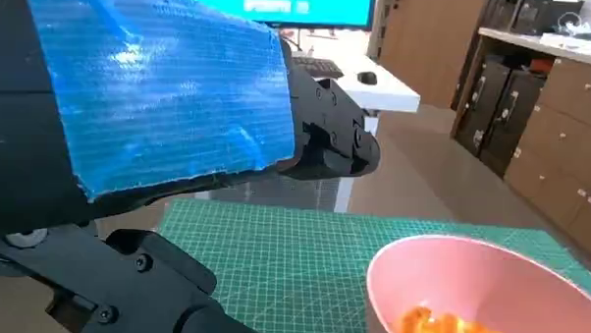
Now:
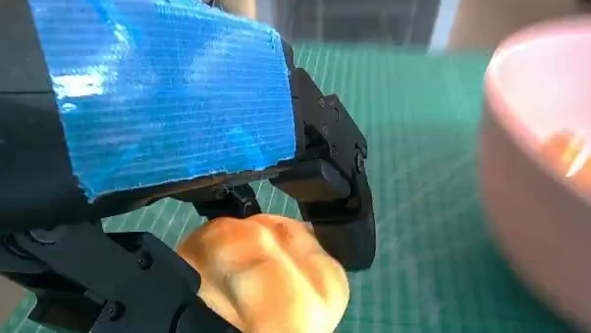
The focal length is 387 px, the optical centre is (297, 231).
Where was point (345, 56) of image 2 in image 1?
[277, 214]
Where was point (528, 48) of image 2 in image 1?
[390, 255]
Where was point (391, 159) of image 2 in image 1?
[313, 307]
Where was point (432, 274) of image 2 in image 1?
out of view
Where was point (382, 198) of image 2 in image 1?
out of view
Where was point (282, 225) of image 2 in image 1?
out of view
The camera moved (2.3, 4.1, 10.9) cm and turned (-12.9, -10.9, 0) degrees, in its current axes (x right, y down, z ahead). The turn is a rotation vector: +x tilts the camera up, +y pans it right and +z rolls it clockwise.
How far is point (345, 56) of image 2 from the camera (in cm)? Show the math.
In image 1: (277, 214)
Lens distortion: small
Corrected for the turn = (277, 214) rotated by (12.9, 10.9, 0) degrees = (352, 123)
Disparity in y = 123 - 56 = 67 px
Pixels from centre = 123 - 231 = -108 px
Depth = (focal length * move down - pixels from centre * move ahead) / disparity = (387 * 4.1 - (-108) * 10.9) / 67 = (1586.7 - (-1177.2)) / 67 = 2763.9 / 67 = 41.3 cm
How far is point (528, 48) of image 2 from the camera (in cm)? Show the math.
In image 1: (390, 255)
Lens distortion: small
Corrected for the turn = (390, 255) rotated by (12.9, 10.9, 0) degrees = (475, 166)
Disparity in y = 166 - 48 = 118 px
Pixels from centre = 166 - 231 = -65 px
Depth = (focal length * move down - pixels from centre * move ahead) / disparity = (387 * 4.1 - (-65) * 10.9) / 118 = (1586.7 - (-708.5)) / 118 = 2295.2 / 118 = 19.5 cm
